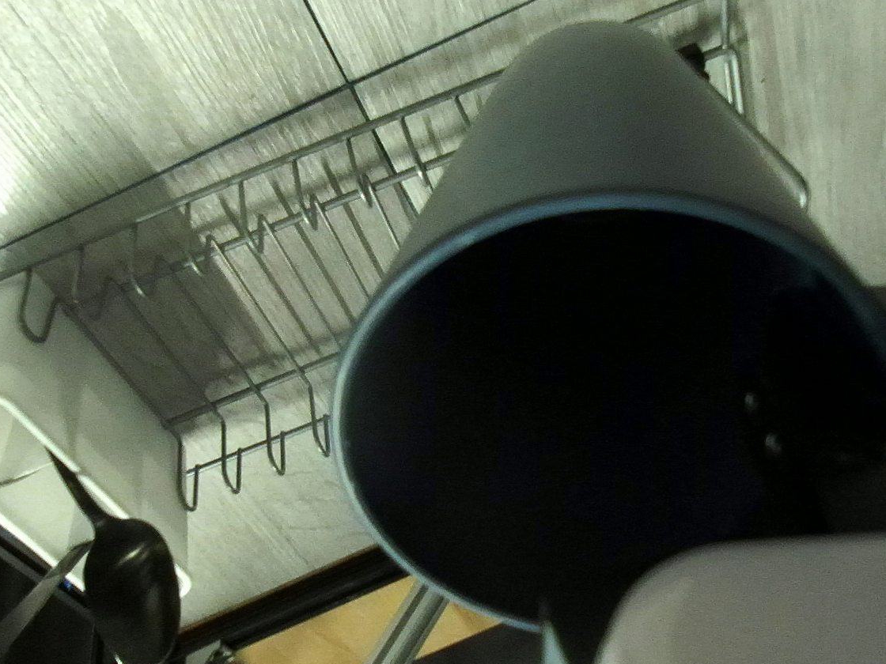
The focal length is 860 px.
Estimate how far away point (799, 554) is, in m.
0.082
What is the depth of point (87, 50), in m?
0.355
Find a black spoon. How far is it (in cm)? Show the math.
Pixel: (129, 564)
Edges: (85, 565), (165, 544)
Apparent size = √((165 − 85)² + (565 − 544)²) = 83 px
Actual size ≈ 3.5 cm
Distance = focal length × actual size / apparent size = 860 × 3.5 / 83 = 36.3 cm
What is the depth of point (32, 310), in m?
0.384
